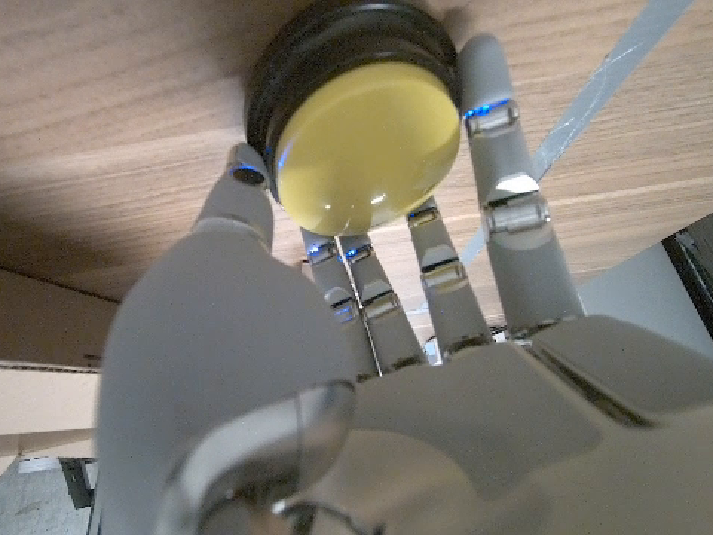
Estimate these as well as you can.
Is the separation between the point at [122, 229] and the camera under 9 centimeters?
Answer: No.
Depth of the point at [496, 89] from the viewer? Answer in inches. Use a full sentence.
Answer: Measured from the camera, the point at [496, 89] is 4.5 inches away.
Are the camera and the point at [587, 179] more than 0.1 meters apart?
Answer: Yes.
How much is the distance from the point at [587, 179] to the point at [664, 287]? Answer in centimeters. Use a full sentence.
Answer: The actual distance between the point at [587, 179] and the point at [664, 287] is close to 184.8 centimeters.
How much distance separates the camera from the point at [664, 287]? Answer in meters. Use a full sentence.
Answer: The point at [664, 287] appears at a camera distance of 1.642 meters.
